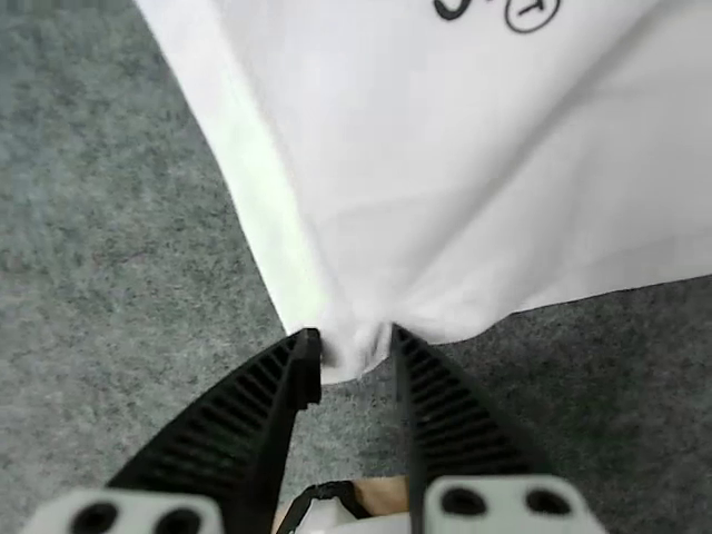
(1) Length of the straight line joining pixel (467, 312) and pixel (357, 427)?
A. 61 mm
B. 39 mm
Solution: A
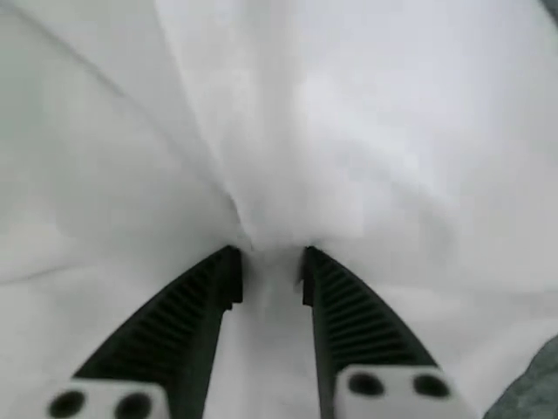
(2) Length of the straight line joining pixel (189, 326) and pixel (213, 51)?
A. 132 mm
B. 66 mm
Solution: B
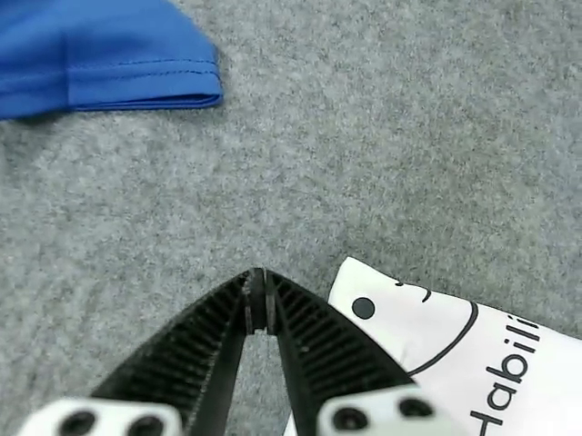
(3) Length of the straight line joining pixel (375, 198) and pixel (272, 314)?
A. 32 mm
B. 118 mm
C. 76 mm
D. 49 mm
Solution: B
